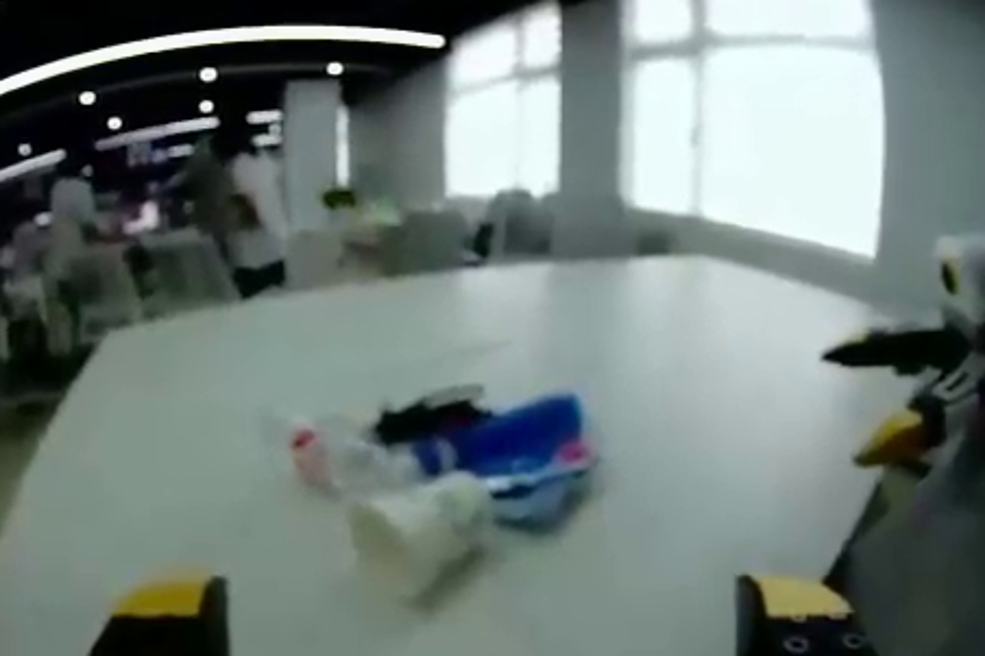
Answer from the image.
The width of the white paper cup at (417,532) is 6.4 cm.
